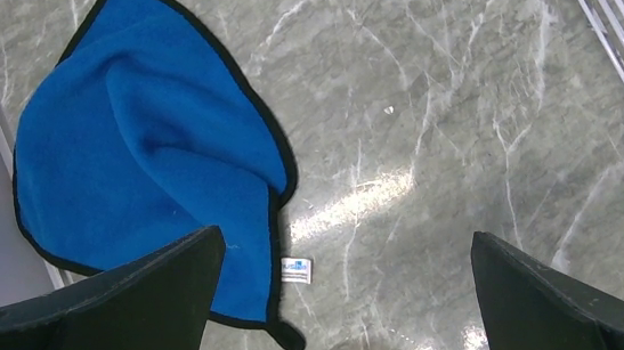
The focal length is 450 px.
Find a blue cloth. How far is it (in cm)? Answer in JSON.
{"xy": [148, 144], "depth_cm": 35.1}
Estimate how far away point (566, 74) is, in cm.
35.0
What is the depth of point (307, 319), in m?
0.37
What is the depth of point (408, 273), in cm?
36.2
